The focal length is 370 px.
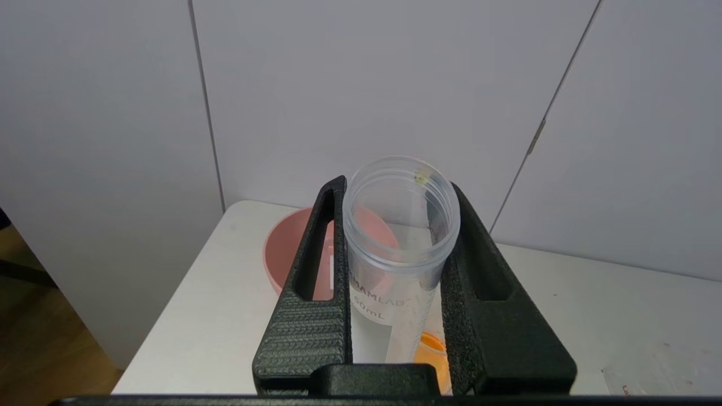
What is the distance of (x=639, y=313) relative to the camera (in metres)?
0.465

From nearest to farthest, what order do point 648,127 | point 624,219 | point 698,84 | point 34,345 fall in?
point 698,84
point 648,127
point 624,219
point 34,345

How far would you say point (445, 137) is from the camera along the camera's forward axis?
0.441 meters

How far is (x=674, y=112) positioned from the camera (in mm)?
390

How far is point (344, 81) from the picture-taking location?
41.0cm

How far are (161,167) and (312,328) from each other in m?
0.531

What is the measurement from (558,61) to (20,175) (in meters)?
0.766

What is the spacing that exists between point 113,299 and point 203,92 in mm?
617

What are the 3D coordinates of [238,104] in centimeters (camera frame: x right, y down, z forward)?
(-14.5, -11.7, 44.2)

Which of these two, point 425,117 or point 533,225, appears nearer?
point 425,117

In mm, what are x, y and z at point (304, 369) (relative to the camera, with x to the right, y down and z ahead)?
(-9, 30, 65)

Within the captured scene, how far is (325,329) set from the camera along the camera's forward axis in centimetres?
7.2

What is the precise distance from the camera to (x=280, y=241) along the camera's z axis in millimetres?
422

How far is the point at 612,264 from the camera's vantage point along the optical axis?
527mm

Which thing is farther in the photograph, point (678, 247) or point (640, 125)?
point (678, 247)

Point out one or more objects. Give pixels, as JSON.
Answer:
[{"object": "tube", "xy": [397, 248]}]

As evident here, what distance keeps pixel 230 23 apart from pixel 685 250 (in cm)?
66.3

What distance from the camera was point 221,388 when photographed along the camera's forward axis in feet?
1.160
